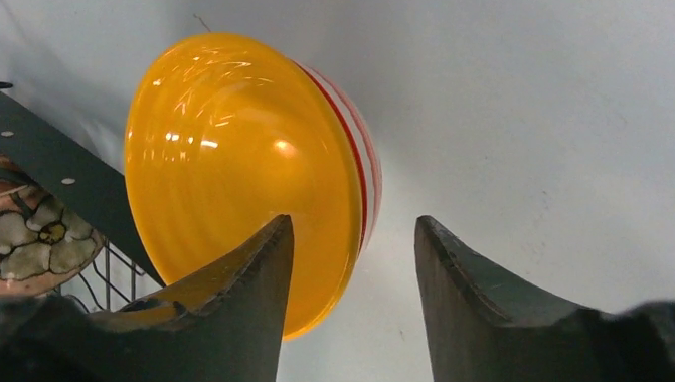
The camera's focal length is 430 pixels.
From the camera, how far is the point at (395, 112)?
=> 203 mm.
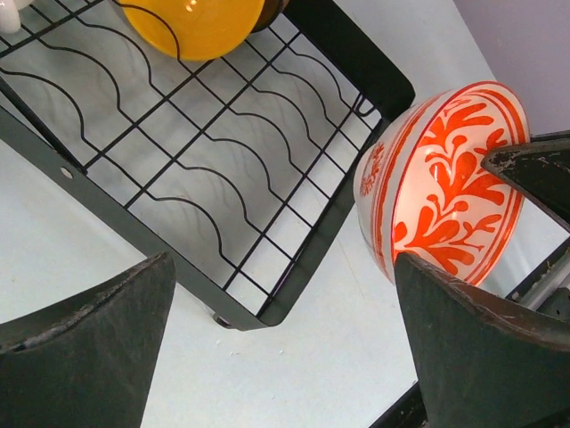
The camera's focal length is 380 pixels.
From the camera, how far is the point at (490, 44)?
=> 661 mm.
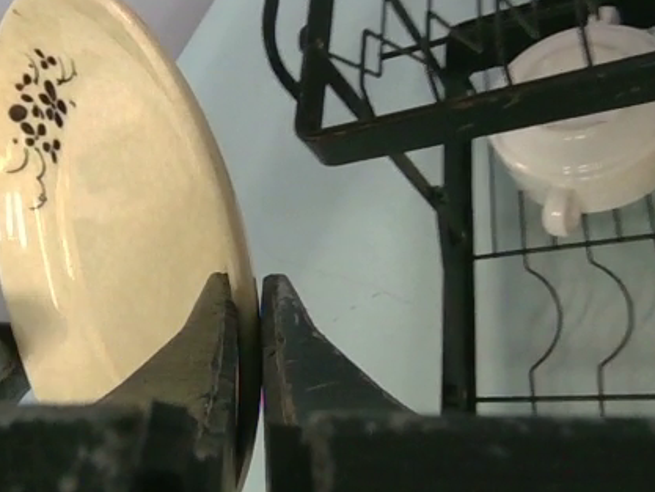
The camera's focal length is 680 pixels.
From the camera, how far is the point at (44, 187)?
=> 209 mm.
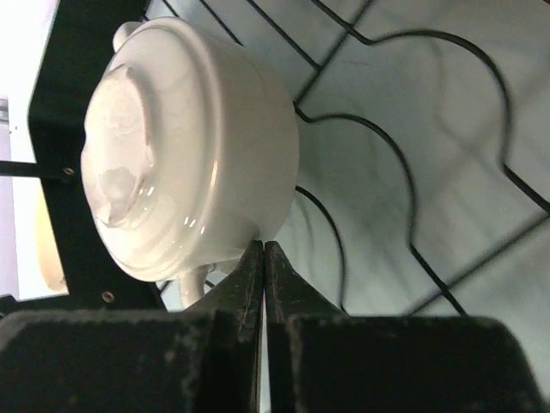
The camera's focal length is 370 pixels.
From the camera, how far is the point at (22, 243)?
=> 503 mm.
